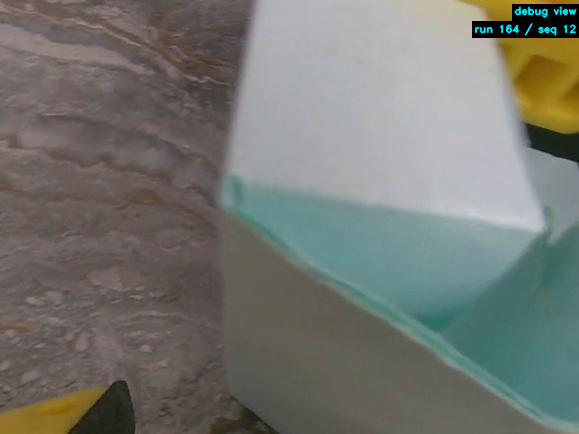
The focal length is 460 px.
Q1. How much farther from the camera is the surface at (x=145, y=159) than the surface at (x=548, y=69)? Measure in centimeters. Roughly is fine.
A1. 9 cm farther.

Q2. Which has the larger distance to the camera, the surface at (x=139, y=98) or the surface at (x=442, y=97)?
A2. The surface at (x=139, y=98) is the farther one.

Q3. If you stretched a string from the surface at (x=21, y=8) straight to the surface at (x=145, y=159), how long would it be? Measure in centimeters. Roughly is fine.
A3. 10 cm or so.

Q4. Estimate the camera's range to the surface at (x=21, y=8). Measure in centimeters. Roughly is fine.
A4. Looks like 20 cm.

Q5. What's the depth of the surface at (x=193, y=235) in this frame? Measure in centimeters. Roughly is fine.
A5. The surface at (x=193, y=235) sits about 16 cm away.

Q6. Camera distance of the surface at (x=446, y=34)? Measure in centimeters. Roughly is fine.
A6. I'd estimate 7 cm.

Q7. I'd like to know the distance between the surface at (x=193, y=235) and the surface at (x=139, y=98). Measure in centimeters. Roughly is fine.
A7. Estimated: 7 cm.

